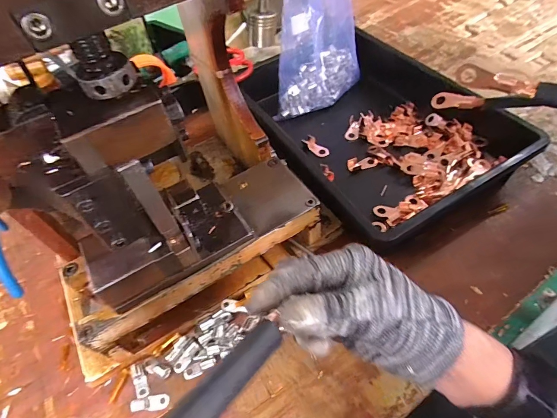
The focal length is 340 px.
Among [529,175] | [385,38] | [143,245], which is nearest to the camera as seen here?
[143,245]

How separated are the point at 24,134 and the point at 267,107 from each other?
0.402 metres

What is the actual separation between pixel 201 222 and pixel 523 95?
10.97 inches

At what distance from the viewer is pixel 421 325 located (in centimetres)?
20.3

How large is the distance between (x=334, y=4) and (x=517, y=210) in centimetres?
35.6

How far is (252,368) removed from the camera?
0.170m

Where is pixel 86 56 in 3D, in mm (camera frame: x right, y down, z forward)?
(-98, -78, 176)

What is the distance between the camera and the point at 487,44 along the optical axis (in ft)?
2.092

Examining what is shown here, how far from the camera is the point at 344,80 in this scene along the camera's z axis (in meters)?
0.542

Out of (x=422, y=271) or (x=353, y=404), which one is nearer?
(x=353, y=404)

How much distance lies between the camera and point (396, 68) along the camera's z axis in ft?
1.700

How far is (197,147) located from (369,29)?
0.454 m

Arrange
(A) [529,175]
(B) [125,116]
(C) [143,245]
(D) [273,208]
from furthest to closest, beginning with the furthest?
(A) [529,175] → (D) [273,208] → (C) [143,245] → (B) [125,116]

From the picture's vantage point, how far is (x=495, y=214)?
1.329 feet

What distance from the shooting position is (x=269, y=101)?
0.553 meters

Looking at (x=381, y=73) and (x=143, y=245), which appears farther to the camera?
(x=381, y=73)

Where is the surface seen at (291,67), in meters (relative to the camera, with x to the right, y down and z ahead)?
(0.020, -0.215, 0.521)

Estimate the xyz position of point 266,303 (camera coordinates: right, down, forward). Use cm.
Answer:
(-0.7, 5.5, 19.9)

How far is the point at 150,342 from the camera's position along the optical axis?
0.343 metres

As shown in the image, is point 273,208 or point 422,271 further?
point 422,271

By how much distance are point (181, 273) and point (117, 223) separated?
0.313 feet

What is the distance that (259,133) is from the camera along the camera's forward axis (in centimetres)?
38.3
